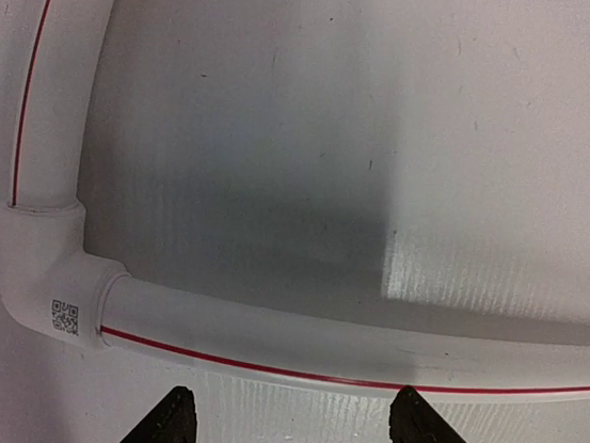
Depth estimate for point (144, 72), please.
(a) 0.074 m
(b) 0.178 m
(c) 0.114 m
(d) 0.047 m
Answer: c
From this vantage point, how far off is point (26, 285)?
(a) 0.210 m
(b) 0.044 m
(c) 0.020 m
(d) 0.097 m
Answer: d
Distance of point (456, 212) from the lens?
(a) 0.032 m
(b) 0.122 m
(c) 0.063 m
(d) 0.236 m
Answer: b
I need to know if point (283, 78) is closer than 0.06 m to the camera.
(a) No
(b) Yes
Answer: a
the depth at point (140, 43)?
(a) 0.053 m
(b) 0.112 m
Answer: b
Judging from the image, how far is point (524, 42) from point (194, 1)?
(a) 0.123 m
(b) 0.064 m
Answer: a
